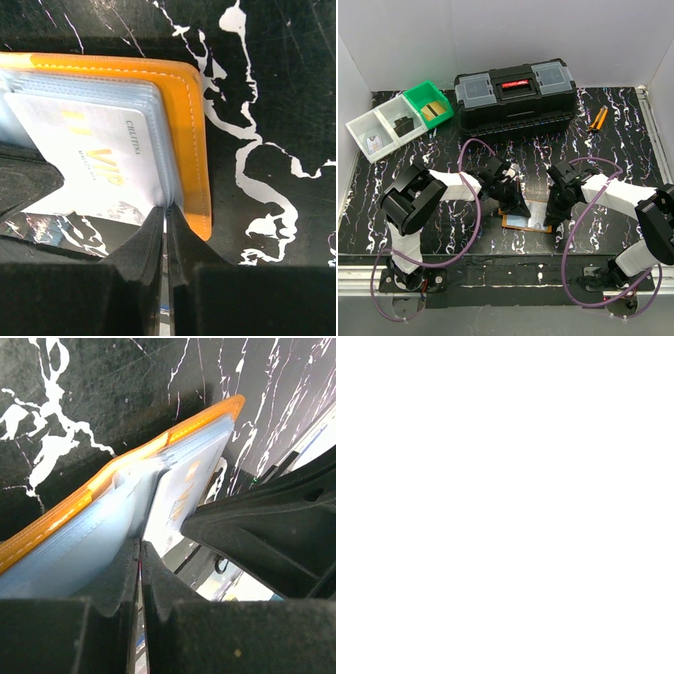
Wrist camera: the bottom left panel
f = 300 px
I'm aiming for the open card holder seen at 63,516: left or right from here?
left
